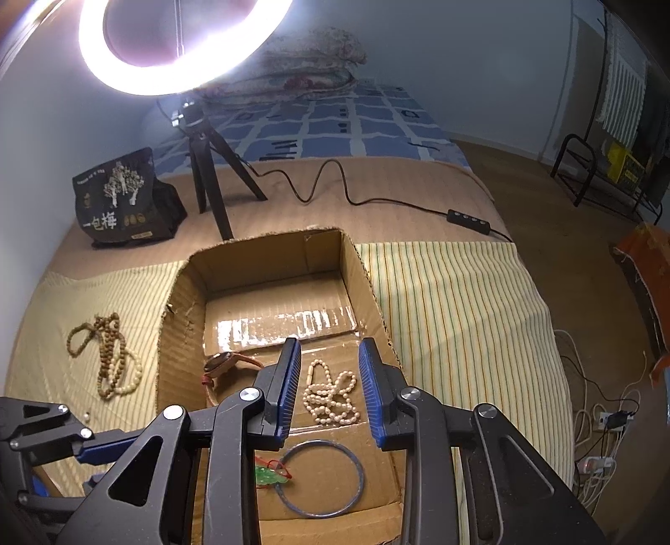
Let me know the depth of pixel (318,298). 10.2 in
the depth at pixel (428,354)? 8.7 in
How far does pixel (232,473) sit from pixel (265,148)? 24.8 in
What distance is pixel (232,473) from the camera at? 1.8 in
